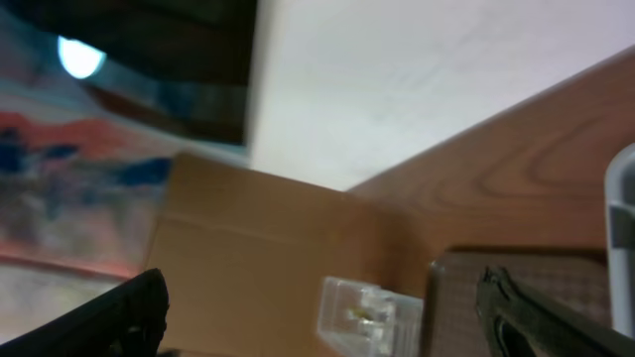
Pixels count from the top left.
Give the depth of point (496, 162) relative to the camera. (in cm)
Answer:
From the viewpoint of this photo, point (496, 162) is 46.7 centimetres away.
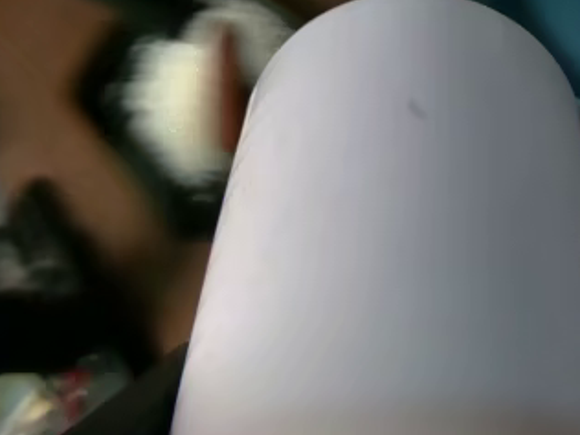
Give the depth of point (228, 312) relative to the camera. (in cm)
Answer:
From the viewpoint of this photo, point (228, 312) is 7.7 centimetres away.
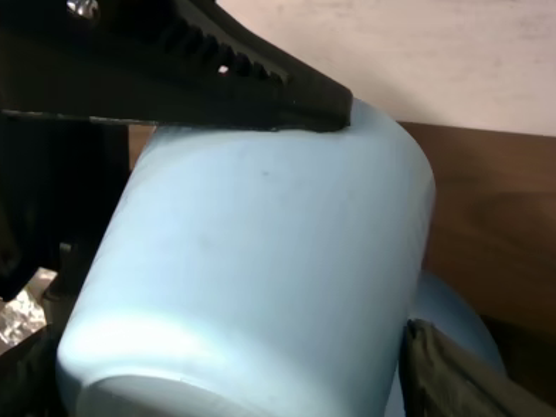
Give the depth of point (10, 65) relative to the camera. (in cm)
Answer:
From the viewpoint of this photo, point (10, 65) is 8.1 centimetres away.
